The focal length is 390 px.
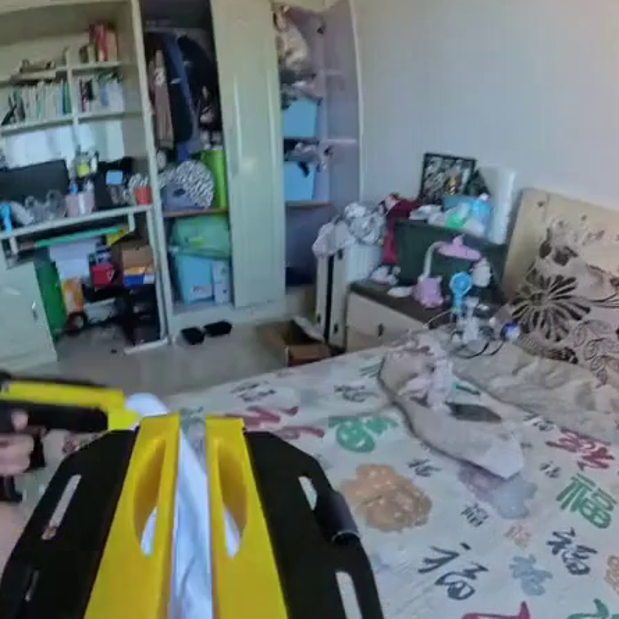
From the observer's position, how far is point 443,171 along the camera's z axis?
2274 millimetres

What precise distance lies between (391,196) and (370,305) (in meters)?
0.639

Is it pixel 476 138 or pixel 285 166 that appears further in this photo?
pixel 285 166

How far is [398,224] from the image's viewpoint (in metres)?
2.097

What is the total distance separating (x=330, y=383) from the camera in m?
1.205

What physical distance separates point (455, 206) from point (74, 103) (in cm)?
241.9

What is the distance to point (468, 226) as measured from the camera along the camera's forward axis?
1824mm

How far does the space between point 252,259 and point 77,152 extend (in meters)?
1.480

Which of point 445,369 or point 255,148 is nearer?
point 445,369

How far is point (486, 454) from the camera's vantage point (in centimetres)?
84.5

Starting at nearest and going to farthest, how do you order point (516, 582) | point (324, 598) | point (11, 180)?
point (324, 598) < point (516, 582) < point (11, 180)

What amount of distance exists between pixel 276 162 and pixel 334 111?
63.6cm

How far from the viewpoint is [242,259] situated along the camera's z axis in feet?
9.091

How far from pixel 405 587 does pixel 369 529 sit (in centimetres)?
13.6

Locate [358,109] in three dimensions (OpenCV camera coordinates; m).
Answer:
(0.388, -1.361, 2.625)

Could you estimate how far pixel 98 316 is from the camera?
280.0cm

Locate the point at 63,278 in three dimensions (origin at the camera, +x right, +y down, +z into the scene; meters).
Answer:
(-1.645, -0.298, 2.368)

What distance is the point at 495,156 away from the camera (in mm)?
1998

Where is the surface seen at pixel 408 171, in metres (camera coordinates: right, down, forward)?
(0.634, -0.864, 2.467)

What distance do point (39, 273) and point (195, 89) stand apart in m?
1.627

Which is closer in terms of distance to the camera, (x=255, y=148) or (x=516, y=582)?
(x=516, y=582)

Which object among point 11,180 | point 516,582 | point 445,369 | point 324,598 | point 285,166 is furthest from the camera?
point 285,166

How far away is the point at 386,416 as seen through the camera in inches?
39.86
